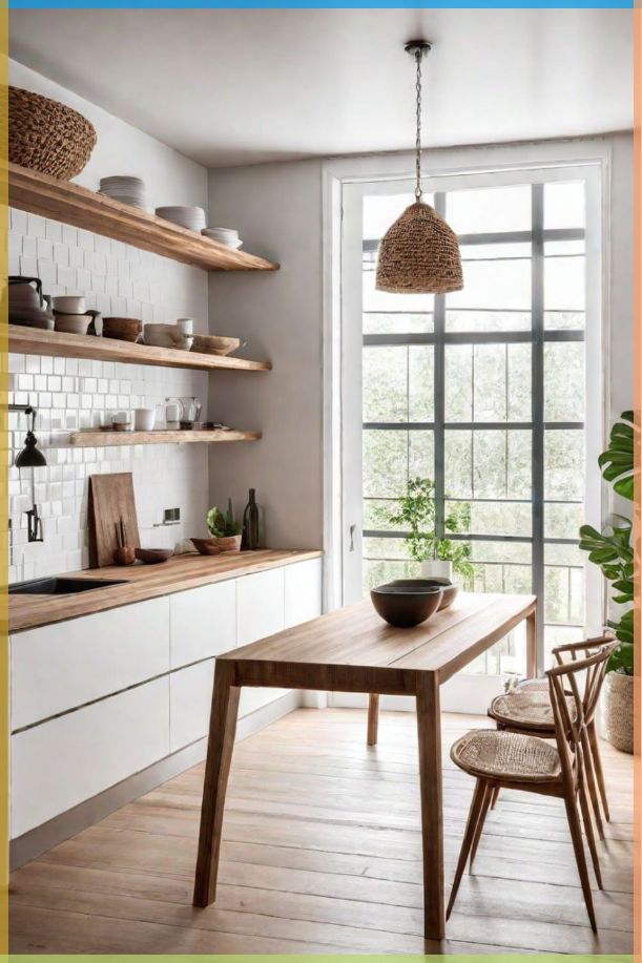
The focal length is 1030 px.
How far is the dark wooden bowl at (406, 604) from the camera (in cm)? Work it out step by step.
Edge pixels: (370, 599), (441, 599)
Physical span ≈ 25.0 cm
Apparent span = 441 − 370 = 71 px
Distance = focal length × physical span / apparent span = 1030 × 25.0 / 71 = 362.7 cm
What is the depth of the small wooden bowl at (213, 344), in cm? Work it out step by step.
Edge pixels: (192, 342), (241, 347)
Physical span ≈ 24.2 cm
Apparent span = √((241 − 192)² + (347 − 342)²) = 49 px
Distance = focal length × physical span / apparent span = 1030 × 24.2 / 49 = 508.7 cm
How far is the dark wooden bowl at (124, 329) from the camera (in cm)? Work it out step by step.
Edge pixels: (102, 325), (142, 331)
Physical span ≈ 17.2 cm
Apparent span = √((142 − 102)² + (331 − 325)²) = 40 px
Distance = focal length × physical span / apparent span = 1030 × 17.2 / 40 = 442.9 cm
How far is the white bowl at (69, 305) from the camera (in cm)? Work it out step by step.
Edge pixels: (51, 305), (85, 305)
Physical span ≈ 13.1 cm
Apparent span = 85 − 51 = 34 px
Distance = focal length × physical span / apparent span = 1030 × 13.1 / 34 = 396.9 cm
